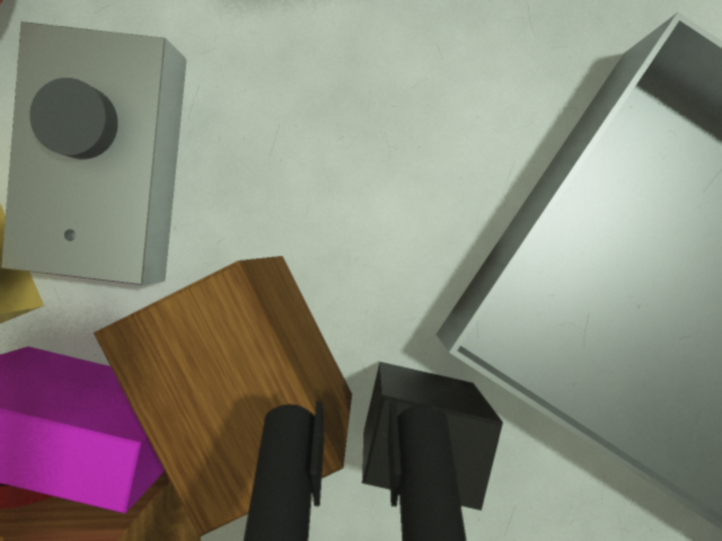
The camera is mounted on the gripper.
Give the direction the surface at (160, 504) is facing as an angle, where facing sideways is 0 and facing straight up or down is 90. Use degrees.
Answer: About 0°.
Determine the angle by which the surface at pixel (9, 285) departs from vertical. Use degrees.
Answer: About 0°.
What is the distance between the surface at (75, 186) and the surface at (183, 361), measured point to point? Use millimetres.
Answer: About 107 mm.
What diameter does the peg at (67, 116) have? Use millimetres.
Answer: About 31 mm.
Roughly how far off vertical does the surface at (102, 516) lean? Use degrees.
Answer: About 0°.
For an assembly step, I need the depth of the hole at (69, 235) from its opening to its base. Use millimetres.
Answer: About 6 mm.
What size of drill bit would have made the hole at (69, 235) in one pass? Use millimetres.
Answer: About 5 mm.
